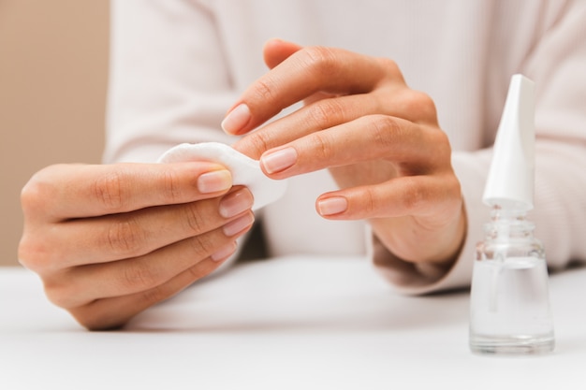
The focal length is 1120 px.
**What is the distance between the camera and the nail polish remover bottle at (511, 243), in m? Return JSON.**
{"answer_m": 0.406}

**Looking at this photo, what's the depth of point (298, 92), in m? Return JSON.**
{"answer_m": 0.467}

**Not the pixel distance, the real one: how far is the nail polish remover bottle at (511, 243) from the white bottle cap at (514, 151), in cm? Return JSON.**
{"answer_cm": 3.6}

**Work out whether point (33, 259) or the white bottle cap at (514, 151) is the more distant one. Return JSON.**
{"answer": "point (33, 259)"}

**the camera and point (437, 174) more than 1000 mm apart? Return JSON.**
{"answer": false}

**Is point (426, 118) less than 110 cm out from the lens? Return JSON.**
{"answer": true}

